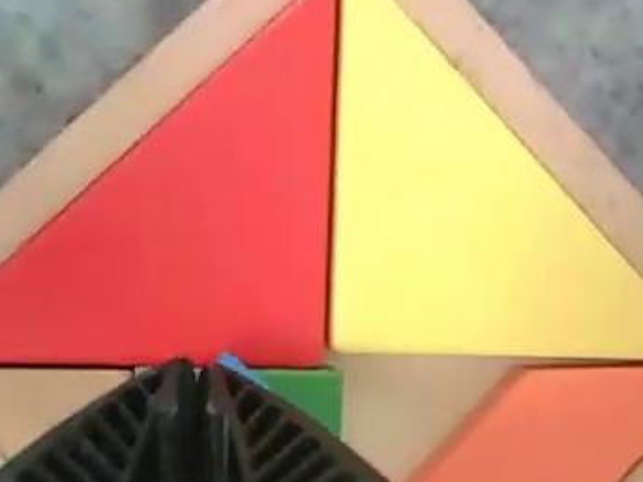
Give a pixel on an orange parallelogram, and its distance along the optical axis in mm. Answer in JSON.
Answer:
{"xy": [557, 437], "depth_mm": 159}

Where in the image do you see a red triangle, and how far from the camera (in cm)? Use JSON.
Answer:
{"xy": [182, 235], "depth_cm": 14.5}

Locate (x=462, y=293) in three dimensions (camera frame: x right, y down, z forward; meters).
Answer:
(0.025, 0.009, 0.153)

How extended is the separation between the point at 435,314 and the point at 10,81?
0.282 feet

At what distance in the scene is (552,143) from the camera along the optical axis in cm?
15.7

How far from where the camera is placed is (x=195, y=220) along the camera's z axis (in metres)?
0.145

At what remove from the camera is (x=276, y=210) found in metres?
0.147

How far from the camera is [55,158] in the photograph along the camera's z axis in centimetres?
14.2

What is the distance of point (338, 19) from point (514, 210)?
46mm

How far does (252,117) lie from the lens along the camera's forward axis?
146 millimetres

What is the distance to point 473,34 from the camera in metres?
0.155

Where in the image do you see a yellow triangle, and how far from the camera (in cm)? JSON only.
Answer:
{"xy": [447, 212], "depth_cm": 15.3}

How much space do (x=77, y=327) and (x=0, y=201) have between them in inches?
1.00

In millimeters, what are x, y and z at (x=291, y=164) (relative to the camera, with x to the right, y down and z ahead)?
(-5, -13, 147)

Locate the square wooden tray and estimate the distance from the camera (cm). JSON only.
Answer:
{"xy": [89, 156], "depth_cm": 14.3}

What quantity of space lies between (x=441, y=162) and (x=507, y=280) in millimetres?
24

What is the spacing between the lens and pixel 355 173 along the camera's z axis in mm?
150

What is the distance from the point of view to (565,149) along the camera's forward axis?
0.158m
